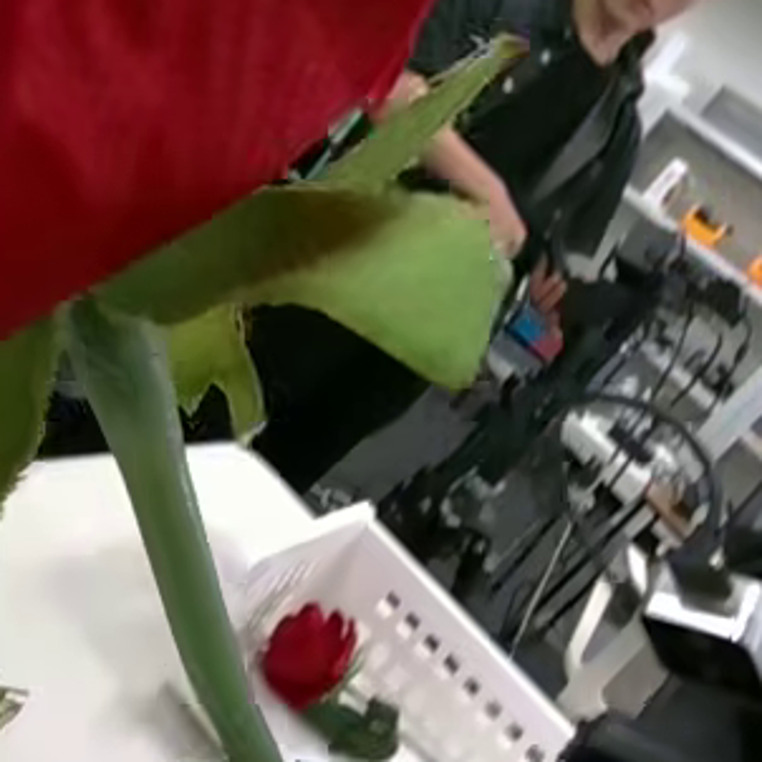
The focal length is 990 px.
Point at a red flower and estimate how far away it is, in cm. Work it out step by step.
Location: (306, 657)
Edges: (285, 700), (327, 617)
Apparent size = √((327 - 285)² + (700 - 617)²) = 93 px
Actual size ≈ 7.3 cm
Distance = focal length × actual size / apparent size = 990 × 7.3 / 93 = 77.7 cm
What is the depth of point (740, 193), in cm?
511.7
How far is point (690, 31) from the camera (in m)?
5.450
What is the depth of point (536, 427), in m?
1.185
